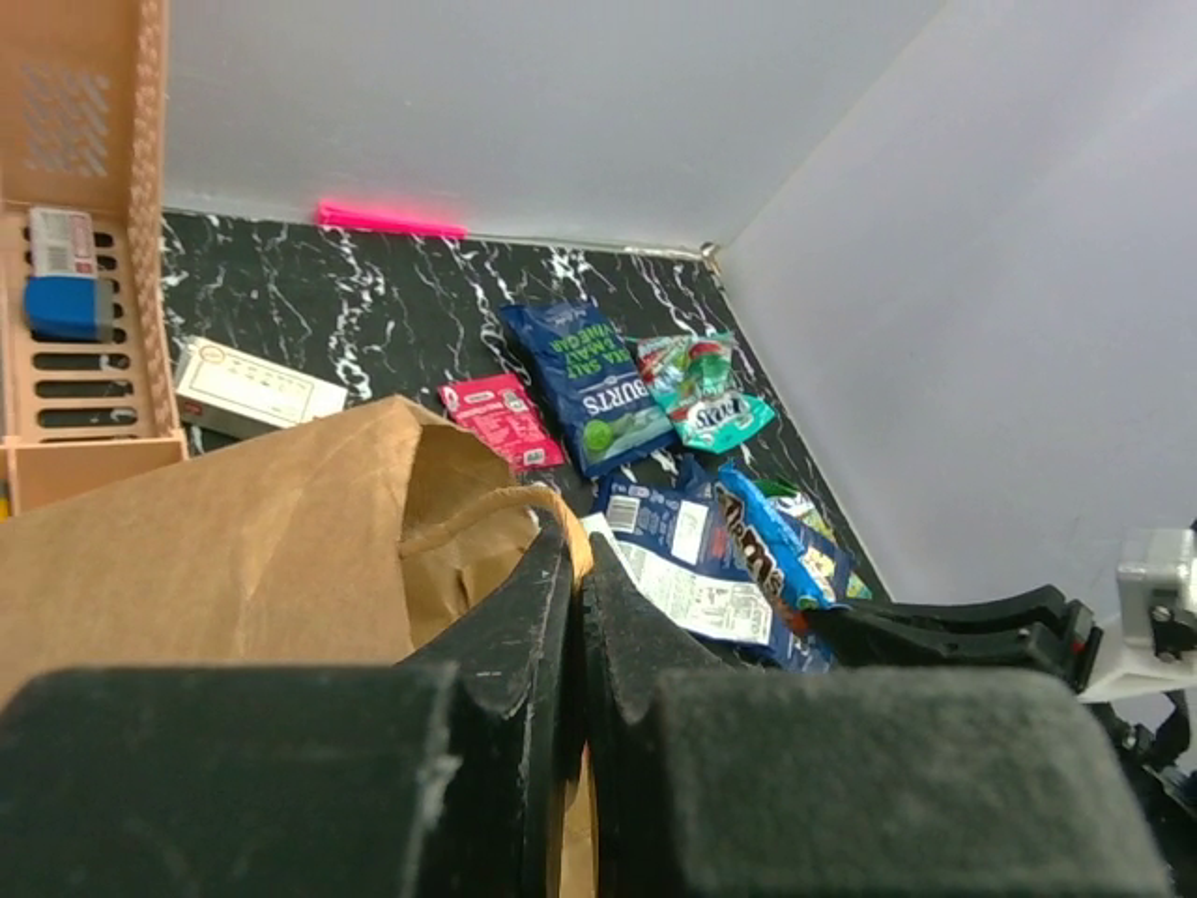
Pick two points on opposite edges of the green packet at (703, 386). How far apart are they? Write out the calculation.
Actual span: about 13.4 cm
Edge pixels: (677, 337), (734, 444)
Apparent span = sqrt((734 - 677)^2 + (444 - 337)^2) = 121 px
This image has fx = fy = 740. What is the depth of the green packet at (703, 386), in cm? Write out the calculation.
Depth = focal length * actual span / apparent span = 740 * 13.4 / 121 = 82.0 cm
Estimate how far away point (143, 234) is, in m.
0.515
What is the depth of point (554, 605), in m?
0.101
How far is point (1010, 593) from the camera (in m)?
0.764
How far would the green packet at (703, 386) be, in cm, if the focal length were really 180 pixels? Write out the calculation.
Depth = focal length * actual span / apparent span = 180 * 13.4 / 121 = 19.9 cm
